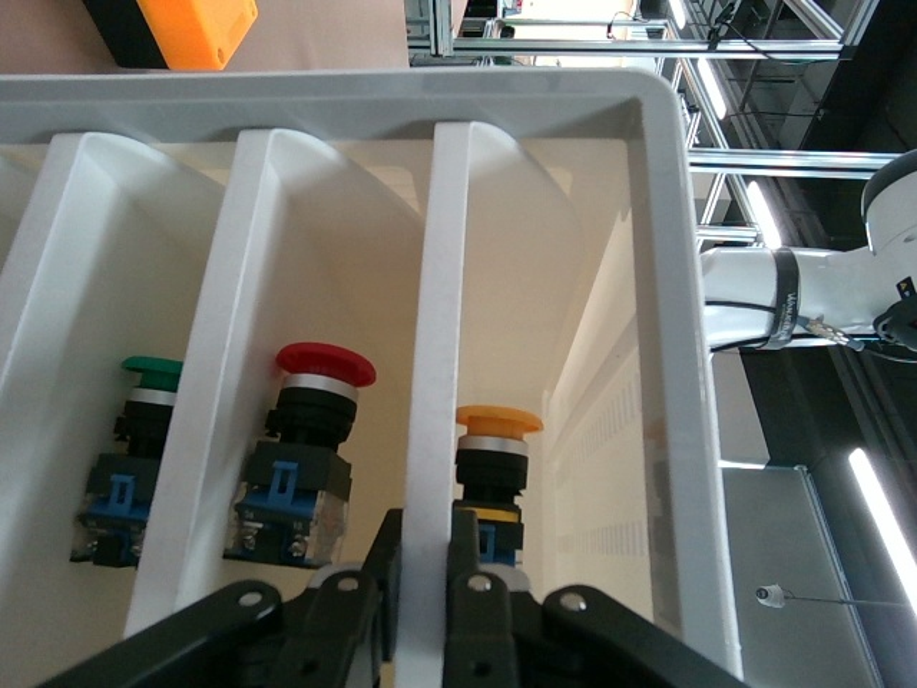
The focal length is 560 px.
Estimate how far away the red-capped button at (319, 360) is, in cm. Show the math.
Actual size ~ 3.7 cm
Edge pixels: (280, 352), (374, 372)
Size in pixels = sqrt((374 - 280)**2 + (372 - 352)**2) = 96 px
Distance from the camera = focal length * actual size / size in pixels = 560 * 3.7 / 96 = 21.6 cm
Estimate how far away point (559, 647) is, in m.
0.107
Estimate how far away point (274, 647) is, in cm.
10.7
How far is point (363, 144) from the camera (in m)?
0.197
